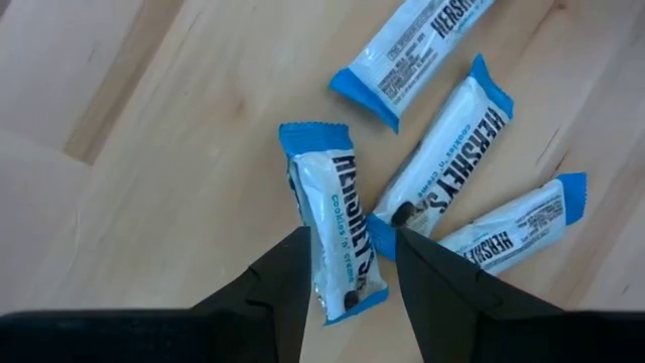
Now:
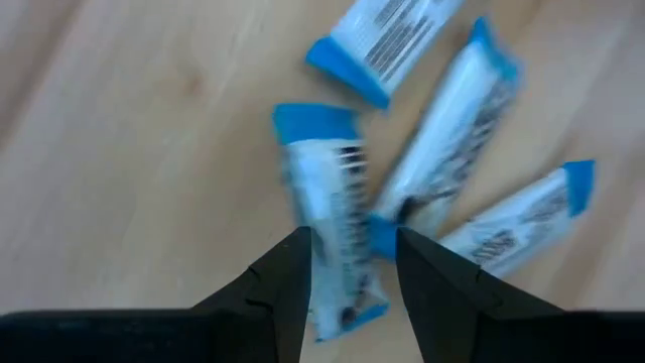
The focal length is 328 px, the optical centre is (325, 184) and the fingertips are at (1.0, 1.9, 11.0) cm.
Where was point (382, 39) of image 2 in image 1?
[393, 70]
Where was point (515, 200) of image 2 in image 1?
[512, 206]
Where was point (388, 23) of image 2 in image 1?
[399, 55]
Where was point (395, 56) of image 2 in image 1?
[404, 84]
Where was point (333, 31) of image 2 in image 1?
[352, 63]
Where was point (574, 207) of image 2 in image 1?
[568, 215]
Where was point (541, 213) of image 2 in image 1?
[537, 219]
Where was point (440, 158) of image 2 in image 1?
[437, 172]
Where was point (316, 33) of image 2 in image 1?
[340, 64]
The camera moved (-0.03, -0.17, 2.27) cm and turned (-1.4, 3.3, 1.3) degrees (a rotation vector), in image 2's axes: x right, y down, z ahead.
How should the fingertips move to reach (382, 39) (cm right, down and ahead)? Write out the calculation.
Same point in image 1: (393, 70)
Lens distortion: small
Corrected for the turn = (393, 70) rotated by (1.4, -3.3, -1.3) degrees = (371, 61)
Shift in y = 61 − 39 = 22 px
Pixels from centre = 61 − 184 = -123 px
Depth = (focal length × move down − pixels from centre × move ahead) / shift = (328 × (-0.17) − (-123) × 2.27) / 22 = (-55.76 − (-279.21)) / 22 = 223.45 / 22 = 10.2 cm
Right of the camera = (x − centre x) × depth / focal length = (382 − 325) × 10.2 / 328 = 1.8 cm
Down from the camera = (y − centre y) × depth / focal length = (39 − 184) × 10.2 / 328 = -4.5 cm
From the fingertips = (right, down, depth) − fingertips = (1.8, -4.5, 10.2) − (1.0, 1.9, 11.0) = (0.8, -6.4, -0.8) cm
Between the fingers? no
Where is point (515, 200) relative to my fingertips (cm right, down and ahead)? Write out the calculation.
Same point in image 1: (512, 206)
Lens distortion: small
Corrected for the turn = (512, 206) rotated by (1.4, -3.3, -1.3) degrees = (488, 194)
Shift in x = 488 − 515 = -27 px
Pixels from centre = 488 − 325 = 163 px
Depth = (focal length × move right − pixels from centre × move ahead) / shift = (328 × (-0.03) − 163 × 2.27) / (-27) = (-9.84 − 370.01) / (-27) = -379.85 / (-27) = 14.1 cm
Right of the camera = (x − centre x) × depth / focal length = (515 − 325) × 14.1 / 328 = 8.2 cm
Down from the camera = (y − centre y) × depth / focal length = (200 − 184) × 14.1 / 328 = 0.7 cm
From the fingertips = (right, down, depth) − fingertips = (8.2, 0.7, 14.1) − (1.0, 1.9, 11.0) = (7.2, -1.2, 3.1) cm
Between the fingers? no
